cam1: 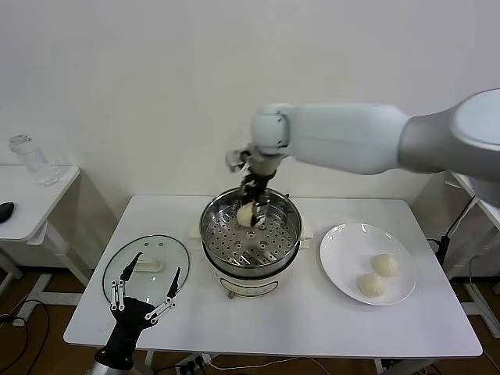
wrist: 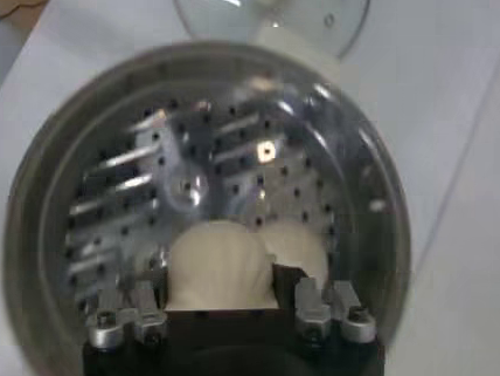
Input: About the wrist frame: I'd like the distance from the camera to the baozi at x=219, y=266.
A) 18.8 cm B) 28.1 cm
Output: A) 18.8 cm
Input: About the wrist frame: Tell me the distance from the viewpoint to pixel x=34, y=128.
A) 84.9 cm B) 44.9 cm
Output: B) 44.9 cm
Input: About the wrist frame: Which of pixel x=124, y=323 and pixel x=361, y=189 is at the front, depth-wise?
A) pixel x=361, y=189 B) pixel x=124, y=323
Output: B) pixel x=124, y=323
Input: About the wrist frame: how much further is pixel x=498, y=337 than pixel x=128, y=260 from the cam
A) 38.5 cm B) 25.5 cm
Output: B) 25.5 cm
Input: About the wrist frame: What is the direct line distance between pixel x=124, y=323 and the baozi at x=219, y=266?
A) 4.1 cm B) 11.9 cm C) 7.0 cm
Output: C) 7.0 cm
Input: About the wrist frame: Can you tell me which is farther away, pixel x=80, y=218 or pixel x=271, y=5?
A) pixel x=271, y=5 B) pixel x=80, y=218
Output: A) pixel x=271, y=5
